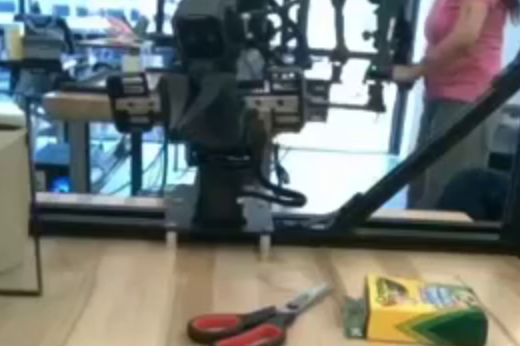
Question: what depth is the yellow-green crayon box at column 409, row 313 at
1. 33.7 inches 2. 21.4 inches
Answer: 2

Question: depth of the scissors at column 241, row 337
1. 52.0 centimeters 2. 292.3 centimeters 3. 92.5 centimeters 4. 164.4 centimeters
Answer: 1

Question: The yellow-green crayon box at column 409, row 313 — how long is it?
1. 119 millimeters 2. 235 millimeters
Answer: 1

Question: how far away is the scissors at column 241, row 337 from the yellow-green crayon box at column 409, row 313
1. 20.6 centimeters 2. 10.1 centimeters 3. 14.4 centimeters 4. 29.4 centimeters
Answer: 3

